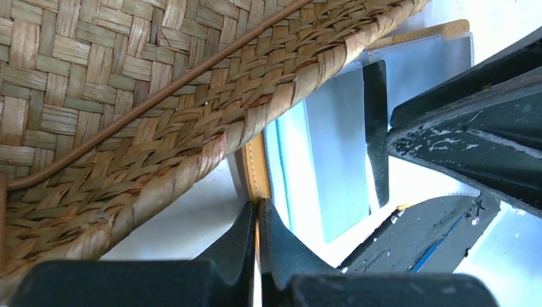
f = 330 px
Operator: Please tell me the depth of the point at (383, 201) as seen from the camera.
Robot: Roughly 198 millimetres from the viewpoint.
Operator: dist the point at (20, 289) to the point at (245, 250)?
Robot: ~60 millimetres
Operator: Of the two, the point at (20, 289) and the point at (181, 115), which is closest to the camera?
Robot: I'd say the point at (20, 289).
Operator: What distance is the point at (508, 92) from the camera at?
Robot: It's roughly 123 millimetres from the lens.
